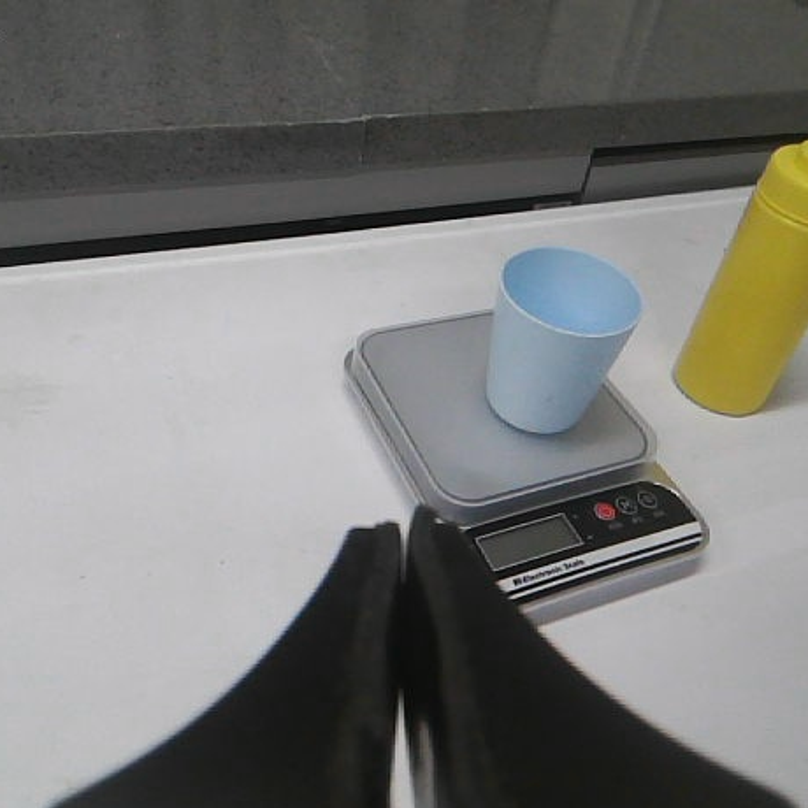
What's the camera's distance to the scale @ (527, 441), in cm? about 47.7 cm
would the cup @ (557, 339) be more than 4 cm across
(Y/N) Y
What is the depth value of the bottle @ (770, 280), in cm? about 50.5 cm
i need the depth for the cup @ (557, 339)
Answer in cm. about 42.0 cm
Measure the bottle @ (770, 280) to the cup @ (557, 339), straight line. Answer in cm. about 16.7 cm
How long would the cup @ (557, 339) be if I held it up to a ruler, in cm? about 10.2 cm
